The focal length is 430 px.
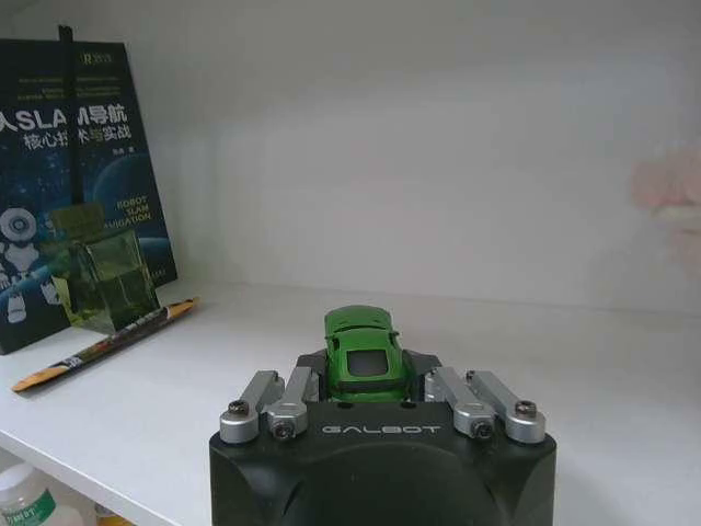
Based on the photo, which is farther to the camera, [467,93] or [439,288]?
[439,288]

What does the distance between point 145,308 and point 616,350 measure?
0.370m

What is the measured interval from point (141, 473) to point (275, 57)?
0.308 m

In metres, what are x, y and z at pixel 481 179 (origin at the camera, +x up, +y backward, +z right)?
(0.061, -0.300, 0.095)

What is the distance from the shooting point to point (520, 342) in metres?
0.274

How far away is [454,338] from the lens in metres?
0.294

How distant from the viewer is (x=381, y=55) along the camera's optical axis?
0.995 ft

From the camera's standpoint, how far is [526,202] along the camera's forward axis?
29.0 centimetres

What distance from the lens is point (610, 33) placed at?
23.5 cm

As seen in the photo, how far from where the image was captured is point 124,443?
0.773ft

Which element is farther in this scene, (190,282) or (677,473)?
(190,282)

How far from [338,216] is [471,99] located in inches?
5.60

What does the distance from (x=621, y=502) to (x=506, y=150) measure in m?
0.208

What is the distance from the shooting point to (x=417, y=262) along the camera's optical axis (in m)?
0.348

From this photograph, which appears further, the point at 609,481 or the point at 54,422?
the point at 54,422

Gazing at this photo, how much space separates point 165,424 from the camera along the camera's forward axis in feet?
0.810

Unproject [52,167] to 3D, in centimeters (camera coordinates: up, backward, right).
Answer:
(9.3, -39.7, -27.4)
